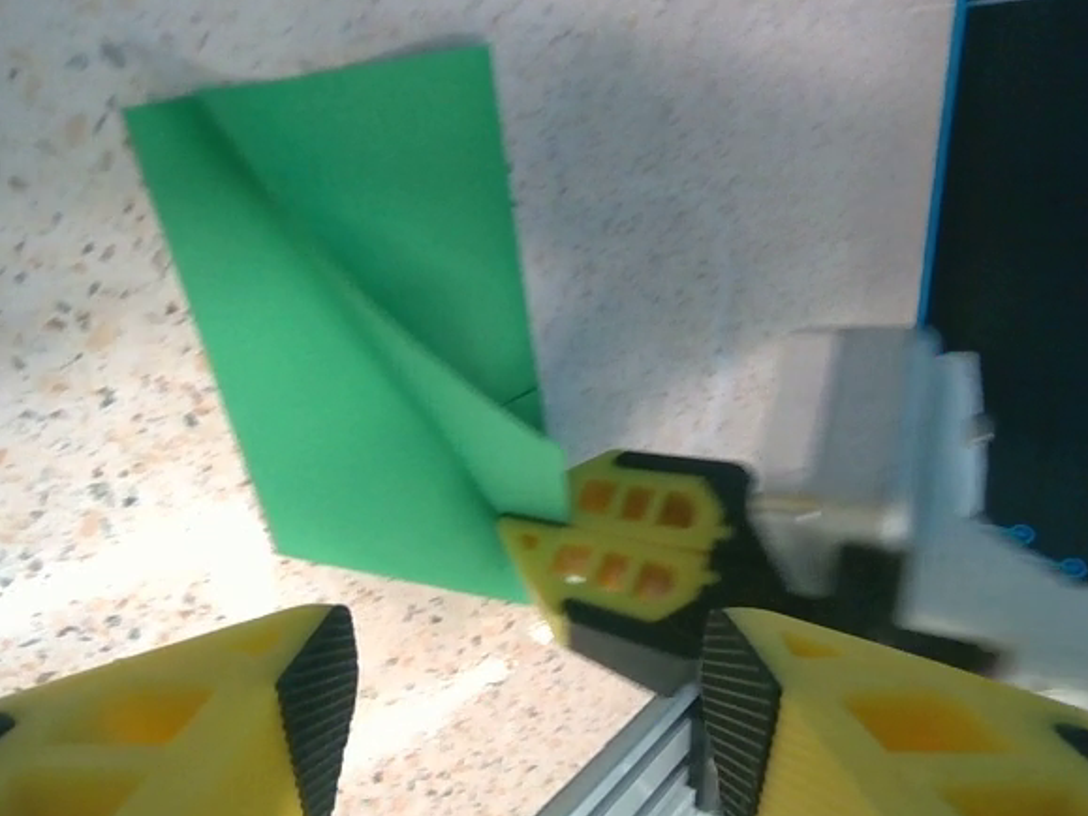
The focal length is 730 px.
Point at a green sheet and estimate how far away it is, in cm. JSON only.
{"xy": [333, 205], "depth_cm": 16.5}
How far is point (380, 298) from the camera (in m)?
0.179
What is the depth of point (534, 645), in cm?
25.4
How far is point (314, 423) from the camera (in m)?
0.171
